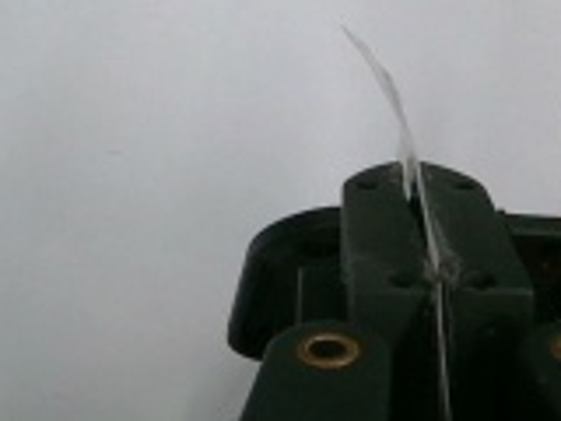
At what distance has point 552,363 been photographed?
0.069 metres

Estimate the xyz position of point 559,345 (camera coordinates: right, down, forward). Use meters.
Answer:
(0.027, 0.013, 0.072)

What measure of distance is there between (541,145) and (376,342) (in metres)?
0.272

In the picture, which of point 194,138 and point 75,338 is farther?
point 194,138

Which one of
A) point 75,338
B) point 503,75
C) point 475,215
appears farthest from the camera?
point 503,75

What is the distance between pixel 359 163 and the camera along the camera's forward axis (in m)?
0.307

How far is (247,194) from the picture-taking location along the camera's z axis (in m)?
0.298

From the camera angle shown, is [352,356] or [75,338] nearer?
[352,356]

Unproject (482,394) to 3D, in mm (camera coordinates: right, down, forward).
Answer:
(22, 20, 81)

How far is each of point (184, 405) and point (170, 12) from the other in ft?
0.506

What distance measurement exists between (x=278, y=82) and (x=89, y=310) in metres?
0.115

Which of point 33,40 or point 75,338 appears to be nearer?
point 75,338

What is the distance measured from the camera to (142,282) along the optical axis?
0.284m

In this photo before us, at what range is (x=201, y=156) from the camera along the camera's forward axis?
0.980 ft

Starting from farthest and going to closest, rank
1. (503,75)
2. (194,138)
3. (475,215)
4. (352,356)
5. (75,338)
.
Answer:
(503,75), (194,138), (75,338), (475,215), (352,356)

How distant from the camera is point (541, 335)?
2.91 inches

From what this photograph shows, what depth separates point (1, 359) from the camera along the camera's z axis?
0.889 feet

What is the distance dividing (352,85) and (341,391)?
259mm

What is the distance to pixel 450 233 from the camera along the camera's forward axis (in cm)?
9.5

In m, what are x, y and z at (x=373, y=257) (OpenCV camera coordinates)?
(0.011, 0.006, 0.093)

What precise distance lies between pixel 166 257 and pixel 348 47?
0.117 meters

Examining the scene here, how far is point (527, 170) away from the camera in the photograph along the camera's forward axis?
318 mm

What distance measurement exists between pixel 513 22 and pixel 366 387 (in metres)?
0.301
